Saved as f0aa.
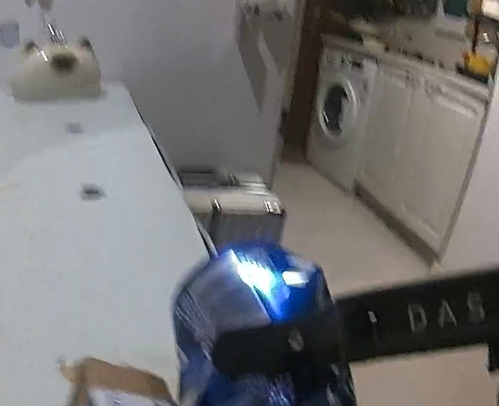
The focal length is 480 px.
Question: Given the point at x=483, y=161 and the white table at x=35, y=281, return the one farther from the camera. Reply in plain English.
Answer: I'd go with the point at x=483, y=161.

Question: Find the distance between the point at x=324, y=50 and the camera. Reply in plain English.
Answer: It's roughly 10.2 ft from the lens.

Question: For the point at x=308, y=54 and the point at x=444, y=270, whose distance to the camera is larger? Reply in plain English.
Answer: The point at x=308, y=54 is more distant.

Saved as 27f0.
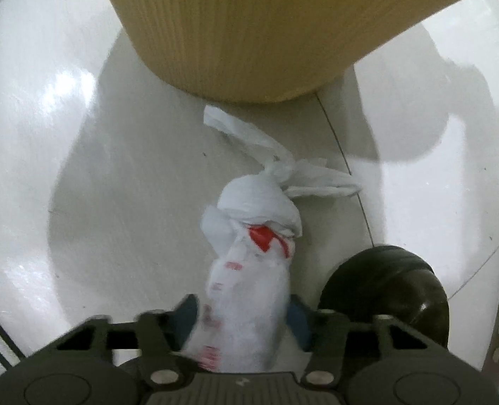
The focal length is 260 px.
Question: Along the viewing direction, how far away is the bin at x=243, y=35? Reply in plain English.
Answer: It's 0.3 ft away.

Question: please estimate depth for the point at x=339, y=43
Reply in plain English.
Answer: Roughly 0.3 ft from the viewpoint.

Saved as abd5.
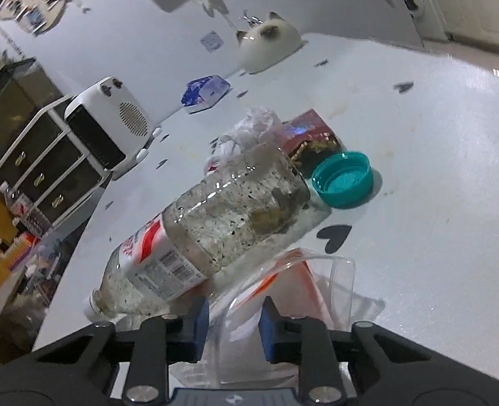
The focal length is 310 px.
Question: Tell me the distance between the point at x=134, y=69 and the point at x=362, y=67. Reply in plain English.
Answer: About 2.4 ft apart.

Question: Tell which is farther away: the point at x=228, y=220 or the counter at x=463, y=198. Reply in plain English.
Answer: The point at x=228, y=220, by depth.

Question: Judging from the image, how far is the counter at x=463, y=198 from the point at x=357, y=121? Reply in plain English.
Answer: About 0.6 ft.

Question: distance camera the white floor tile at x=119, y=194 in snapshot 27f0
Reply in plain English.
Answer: Roughly 0.5 ft.

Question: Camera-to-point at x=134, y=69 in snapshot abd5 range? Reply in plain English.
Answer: Approximately 2.9 ft.

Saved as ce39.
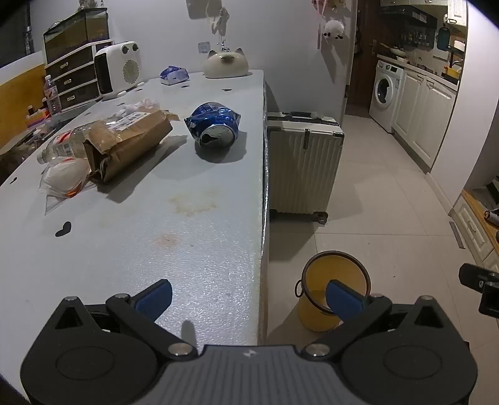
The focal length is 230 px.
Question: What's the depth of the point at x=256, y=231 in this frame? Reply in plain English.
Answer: It's roughly 0.7 ft from the lens.

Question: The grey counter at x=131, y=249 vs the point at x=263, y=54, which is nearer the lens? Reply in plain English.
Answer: The grey counter at x=131, y=249, I think.

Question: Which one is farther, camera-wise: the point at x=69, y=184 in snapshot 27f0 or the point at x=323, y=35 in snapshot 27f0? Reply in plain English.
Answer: My answer is the point at x=69, y=184 in snapshot 27f0.

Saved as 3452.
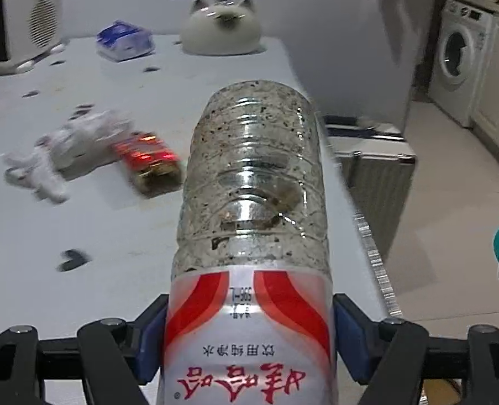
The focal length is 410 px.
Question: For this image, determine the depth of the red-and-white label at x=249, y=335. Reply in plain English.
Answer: The depth is 0.4 ft.

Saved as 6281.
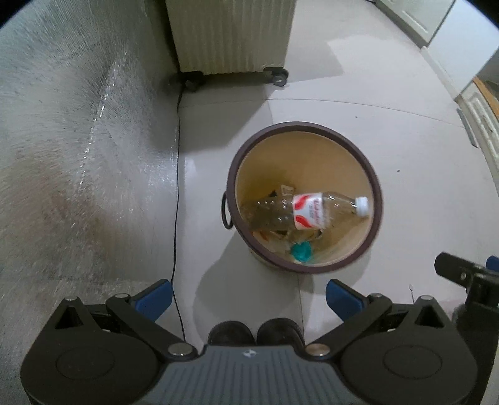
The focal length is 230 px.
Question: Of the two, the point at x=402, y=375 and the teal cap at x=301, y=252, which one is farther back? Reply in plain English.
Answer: The teal cap at x=301, y=252, I'd say.

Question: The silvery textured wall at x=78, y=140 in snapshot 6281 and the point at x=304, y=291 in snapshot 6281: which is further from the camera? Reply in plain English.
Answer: The farther one is the point at x=304, y=291 in snapshot 6281.

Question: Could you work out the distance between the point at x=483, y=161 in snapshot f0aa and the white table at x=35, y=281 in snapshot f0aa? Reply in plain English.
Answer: My estimate is 6.4 ft.

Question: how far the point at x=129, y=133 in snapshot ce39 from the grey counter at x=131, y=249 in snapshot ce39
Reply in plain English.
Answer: Just about 0.6 ft.

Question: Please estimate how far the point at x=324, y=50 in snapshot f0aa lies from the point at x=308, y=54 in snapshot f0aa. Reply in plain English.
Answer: I'd say 0.8 ft.

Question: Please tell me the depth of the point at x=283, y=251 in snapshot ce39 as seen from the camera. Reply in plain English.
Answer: Somewhere near 3.7 ft.

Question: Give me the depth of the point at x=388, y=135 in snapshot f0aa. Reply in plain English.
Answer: It's 8.4 ft away.

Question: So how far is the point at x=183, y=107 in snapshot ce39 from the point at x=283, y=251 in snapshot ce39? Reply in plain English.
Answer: It's about 2.7 ft.

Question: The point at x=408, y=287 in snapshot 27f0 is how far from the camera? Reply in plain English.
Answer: Roughly 0.5 ft from the viewpoint.

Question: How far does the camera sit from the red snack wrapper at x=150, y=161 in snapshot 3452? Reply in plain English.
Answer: Its depth is about 1.3 ft.

